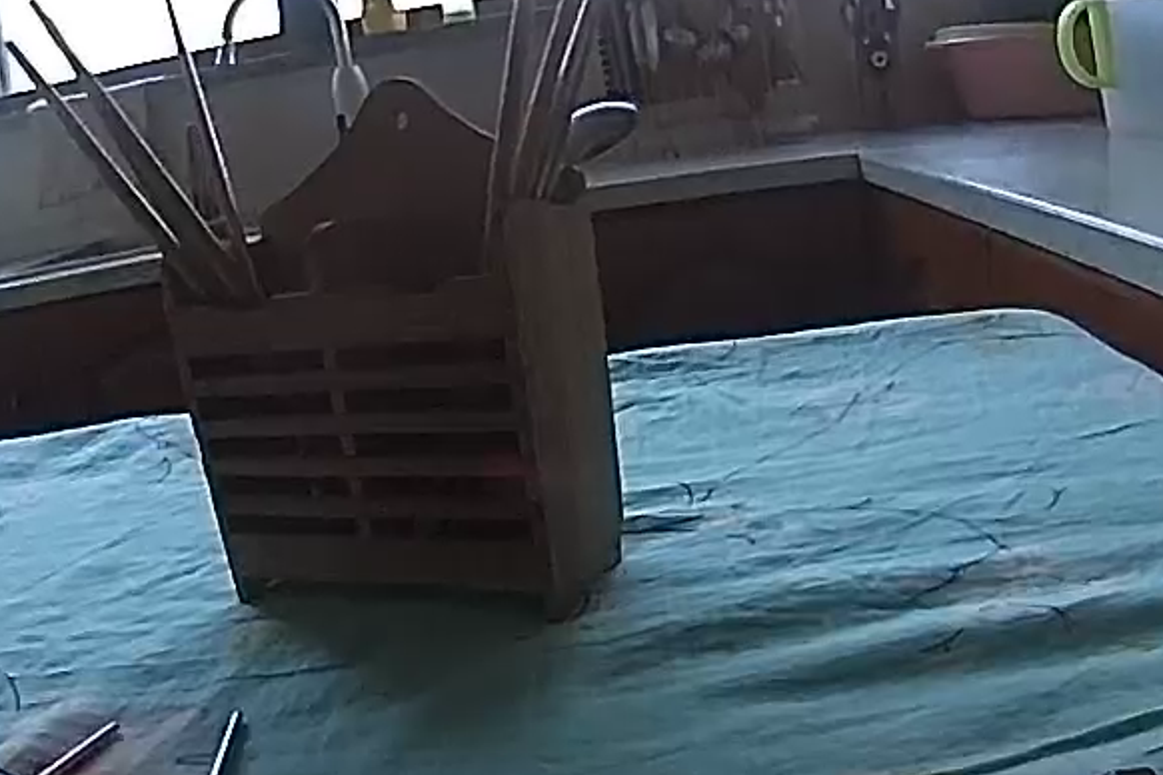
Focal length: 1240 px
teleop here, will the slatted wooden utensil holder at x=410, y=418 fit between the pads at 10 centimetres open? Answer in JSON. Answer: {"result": false}
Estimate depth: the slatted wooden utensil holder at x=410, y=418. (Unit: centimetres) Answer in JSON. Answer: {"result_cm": 41.1}
